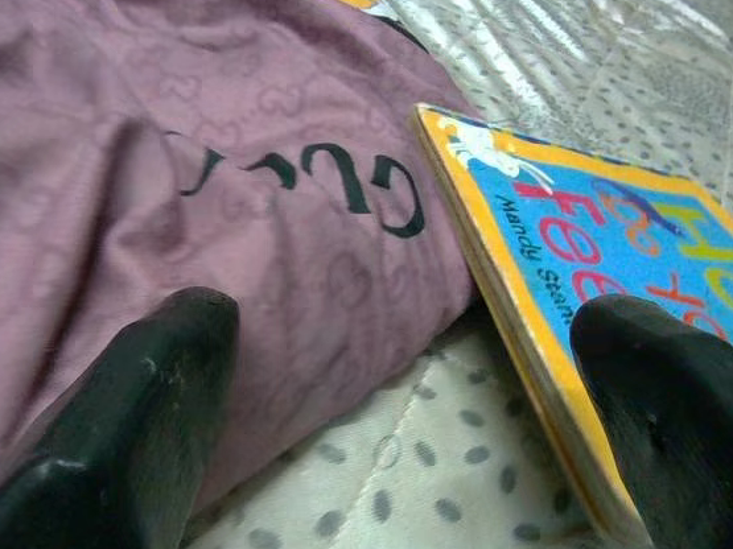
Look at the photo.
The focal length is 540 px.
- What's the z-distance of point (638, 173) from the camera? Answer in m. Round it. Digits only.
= 0.28
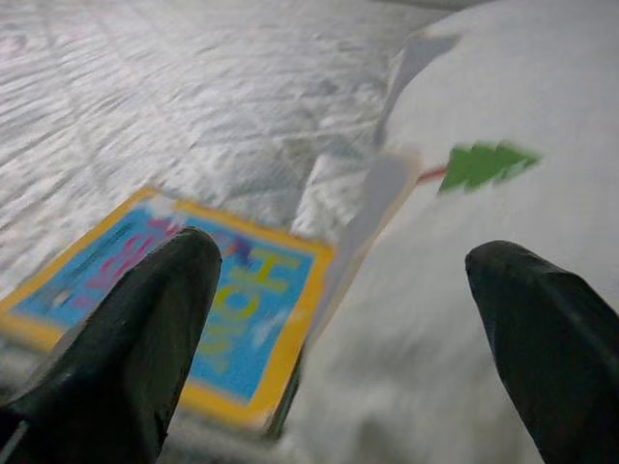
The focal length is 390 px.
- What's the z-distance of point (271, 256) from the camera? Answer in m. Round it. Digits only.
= 0.32
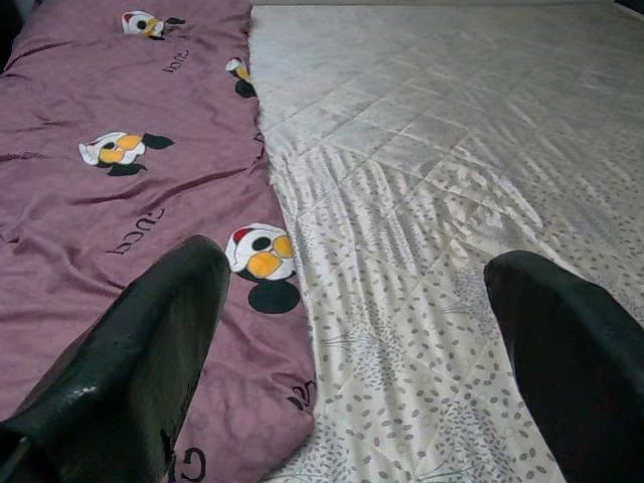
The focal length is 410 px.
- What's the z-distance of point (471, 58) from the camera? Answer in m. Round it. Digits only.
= 1.00
